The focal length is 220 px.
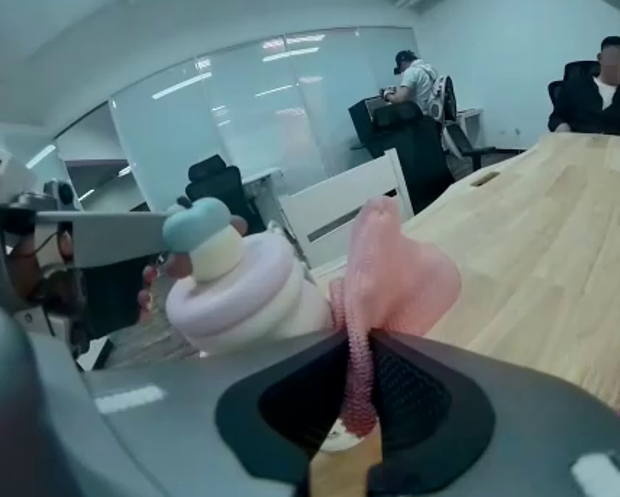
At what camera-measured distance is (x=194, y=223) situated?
90 millimetres

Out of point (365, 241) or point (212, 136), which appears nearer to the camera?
point (365, 241)

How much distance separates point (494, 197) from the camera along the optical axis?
33.0 centimetres

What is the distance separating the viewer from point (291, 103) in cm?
242.7

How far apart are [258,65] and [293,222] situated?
108.56 inches

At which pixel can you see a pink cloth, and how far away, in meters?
(394, 268), 0.111 meters

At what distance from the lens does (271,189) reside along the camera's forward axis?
8.186 ft

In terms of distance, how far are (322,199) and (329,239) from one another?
4.10 inches

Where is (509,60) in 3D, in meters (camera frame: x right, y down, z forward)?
(2.381, -2.381, 1.383)

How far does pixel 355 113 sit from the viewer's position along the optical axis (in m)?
2.247

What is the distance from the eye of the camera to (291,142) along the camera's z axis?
2.601 metres

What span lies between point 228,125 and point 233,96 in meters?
0.355

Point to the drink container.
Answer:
[245,286]

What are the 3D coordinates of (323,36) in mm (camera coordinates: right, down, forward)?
(22, -2797, 2158)

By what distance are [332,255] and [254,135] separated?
2.454 m

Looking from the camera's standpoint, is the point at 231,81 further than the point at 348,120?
No

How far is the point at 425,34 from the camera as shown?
86.88 inches

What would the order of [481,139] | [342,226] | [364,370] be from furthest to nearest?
[481,139], [342,226], [364,370]

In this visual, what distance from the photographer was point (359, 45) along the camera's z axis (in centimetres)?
229.1
